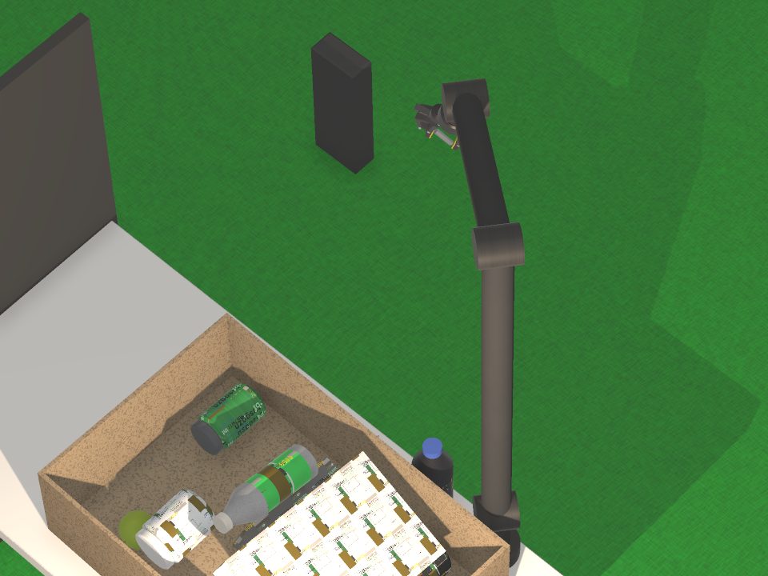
**Question:** Guess how far the bottle at (268, 488) is from the lens.
**Answer:** 4.96 metres

**Question:** Range to the box at (342, 533)?
**Answer:** 4.90 metres

**Question:** is the jar at (228, 418) closer than 9 metres to the camera
True or false?
**Answer:** true

**Question:** depth from camera for the spot at (376, 562)
**Answer:** 4.91 metres

**Question:** Is the spot at (441, 572) in excess of 3.9 metres from the lens? True or false?
**Answer:** true

**Question:** Give the range difference of the spot at (563, 36) relative to the spot at (9, 262).
**Answer:** 1.18 metres

**Question:** When you look at this picture and think about how far things are from the camera, which would you say is nearer, the spot at (162, 449) or the spot at (648, 156)?
**Answer:** the spot at (162, 449)

